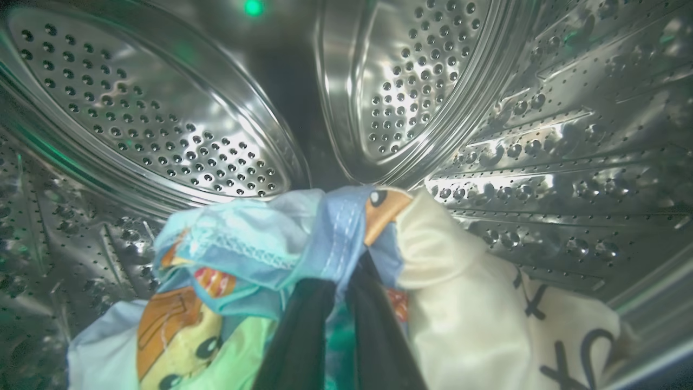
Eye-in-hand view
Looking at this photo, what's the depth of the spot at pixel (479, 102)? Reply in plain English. The spot at pixel (479, 102) is at a depth of 0.26 m.
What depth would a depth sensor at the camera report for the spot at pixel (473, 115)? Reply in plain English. In camera coordinates, the spot at pixel (473, 115) has a depth of 0.26 m.
